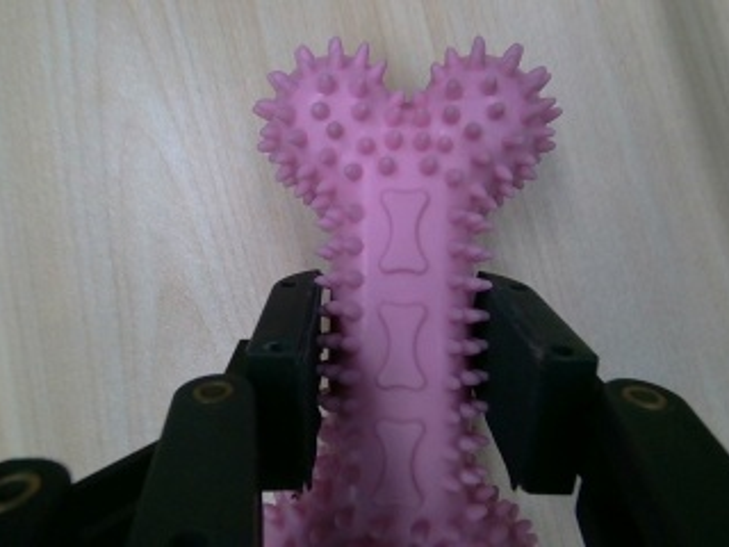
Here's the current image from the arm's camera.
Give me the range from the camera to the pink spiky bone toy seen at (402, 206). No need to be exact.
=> Maybe 7 cm.
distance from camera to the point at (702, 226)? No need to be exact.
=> 12 cm from the camera.
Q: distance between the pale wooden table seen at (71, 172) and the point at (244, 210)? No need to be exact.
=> Just about 5 cm.
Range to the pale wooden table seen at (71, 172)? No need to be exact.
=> I'd estimate 12 cm.
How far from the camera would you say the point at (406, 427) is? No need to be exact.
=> That's 7 cm.
